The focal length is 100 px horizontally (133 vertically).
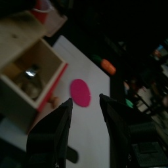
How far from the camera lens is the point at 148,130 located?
7.2 cm

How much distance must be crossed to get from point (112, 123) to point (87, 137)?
8.28 inches

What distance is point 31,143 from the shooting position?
69 mm

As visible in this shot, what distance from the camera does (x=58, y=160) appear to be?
85mm

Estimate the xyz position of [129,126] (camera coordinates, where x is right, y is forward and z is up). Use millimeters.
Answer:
(33, 73, -23)

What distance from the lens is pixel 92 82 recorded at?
43.1 cm

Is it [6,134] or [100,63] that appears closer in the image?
[6,134]

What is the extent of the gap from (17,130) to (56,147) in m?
0.196

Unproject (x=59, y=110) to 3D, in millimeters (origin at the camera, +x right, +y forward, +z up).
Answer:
(-25, 105, -20)

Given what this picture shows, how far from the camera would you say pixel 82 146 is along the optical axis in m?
0.287

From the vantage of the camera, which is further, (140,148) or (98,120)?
(98,120)

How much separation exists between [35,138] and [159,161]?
0.082m

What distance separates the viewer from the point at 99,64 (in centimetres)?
52.5

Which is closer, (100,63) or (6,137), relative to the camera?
(6,137)

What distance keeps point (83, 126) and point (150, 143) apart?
0.255m

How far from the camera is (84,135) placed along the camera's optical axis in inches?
11.90

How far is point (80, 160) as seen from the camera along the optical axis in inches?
10.52
